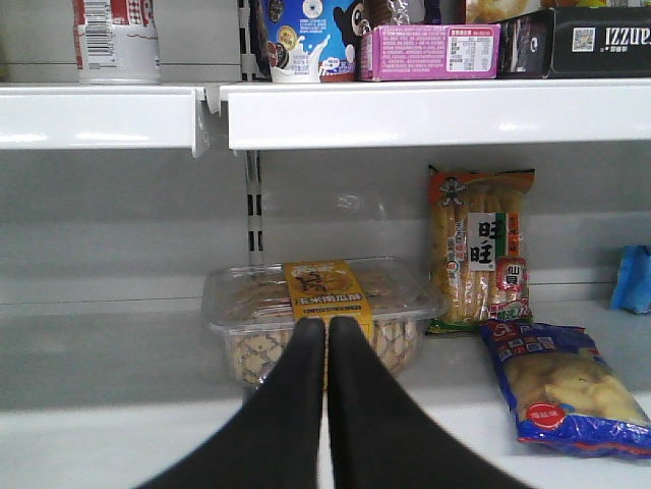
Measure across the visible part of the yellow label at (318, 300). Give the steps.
True size: about 7.3 cm
Edges: (292, 302), (365, 298)
Size in the image = sqrt((365 - 292)^2 + (302 - 298)^2) = 73 px
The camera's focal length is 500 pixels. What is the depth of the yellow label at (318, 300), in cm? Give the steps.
Depth = focal length * true size / size in the image = 500 * 7.3 / 73 = 50.0 cm
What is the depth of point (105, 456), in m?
0.430
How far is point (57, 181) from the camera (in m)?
0.626
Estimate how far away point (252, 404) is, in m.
0.080
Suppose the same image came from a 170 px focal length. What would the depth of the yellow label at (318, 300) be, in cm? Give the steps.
Depth = focal length * true size / size in the image = 170 * 7.3 / 73 = 17.0 cm
